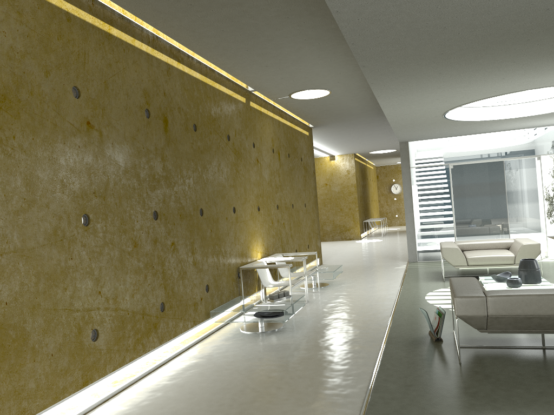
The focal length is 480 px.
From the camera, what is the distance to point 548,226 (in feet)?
47.4

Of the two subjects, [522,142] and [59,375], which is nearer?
[59,375]

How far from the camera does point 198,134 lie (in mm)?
5713

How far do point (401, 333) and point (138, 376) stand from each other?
8.83ft

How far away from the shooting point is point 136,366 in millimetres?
4269

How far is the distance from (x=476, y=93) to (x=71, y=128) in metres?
4.87

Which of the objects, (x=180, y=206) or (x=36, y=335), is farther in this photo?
(x=180, y=206)

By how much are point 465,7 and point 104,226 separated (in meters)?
3.18

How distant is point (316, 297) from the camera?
24.5ft

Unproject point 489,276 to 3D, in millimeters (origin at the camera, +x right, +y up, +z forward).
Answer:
(3078, -1008, 6955)

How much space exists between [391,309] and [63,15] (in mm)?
4905

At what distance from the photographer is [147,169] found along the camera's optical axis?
461cm

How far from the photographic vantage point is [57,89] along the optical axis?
354 centimetres

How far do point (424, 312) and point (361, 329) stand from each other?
815 millimetres

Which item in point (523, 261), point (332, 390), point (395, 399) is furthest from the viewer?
point (523, 261)

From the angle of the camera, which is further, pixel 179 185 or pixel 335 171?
pixel 335 171

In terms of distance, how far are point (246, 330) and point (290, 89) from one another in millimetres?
3897

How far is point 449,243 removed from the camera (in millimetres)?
8375

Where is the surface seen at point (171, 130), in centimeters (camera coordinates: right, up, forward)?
(-112, 82, 512)

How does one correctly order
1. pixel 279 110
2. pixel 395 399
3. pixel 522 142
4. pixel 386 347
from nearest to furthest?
1. pixel 395 399
2. pixel 386 347
3. pixel 279 110
4. pixel 522 142

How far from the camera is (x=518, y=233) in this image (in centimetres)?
1006

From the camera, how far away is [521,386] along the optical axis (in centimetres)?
348

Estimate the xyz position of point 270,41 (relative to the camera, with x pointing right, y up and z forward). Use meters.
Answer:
(-0.08, 1.86, 5.39)
